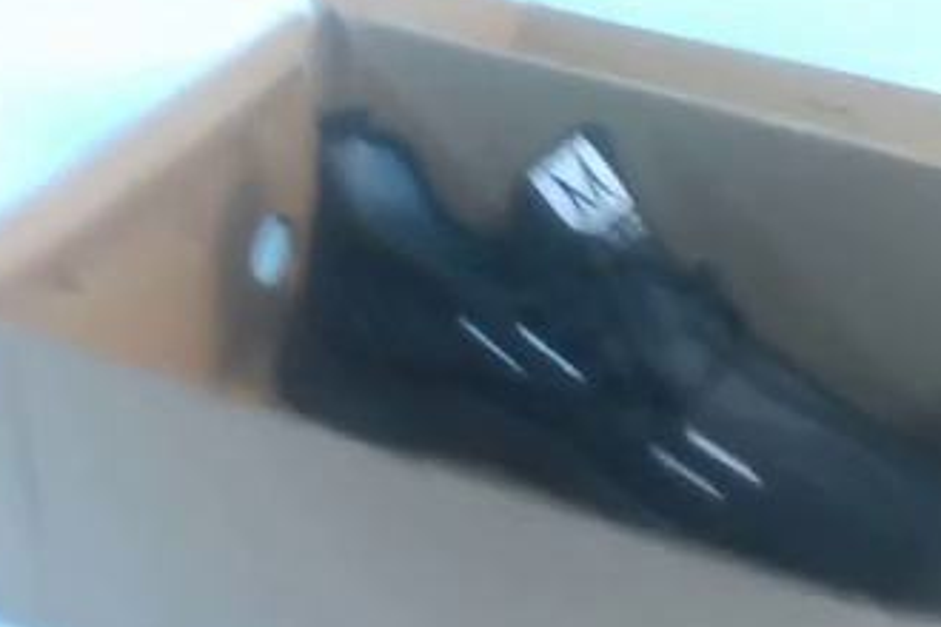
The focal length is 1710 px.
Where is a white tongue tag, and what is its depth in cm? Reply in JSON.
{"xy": [574, 180], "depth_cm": 57.6}
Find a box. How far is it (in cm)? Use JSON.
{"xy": [434, 619], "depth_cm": 45.3}
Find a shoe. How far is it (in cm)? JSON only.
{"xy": [548, 351], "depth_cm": 56.7}
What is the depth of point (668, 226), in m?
0.632
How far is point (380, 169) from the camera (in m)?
0.603
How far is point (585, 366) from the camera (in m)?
0.565
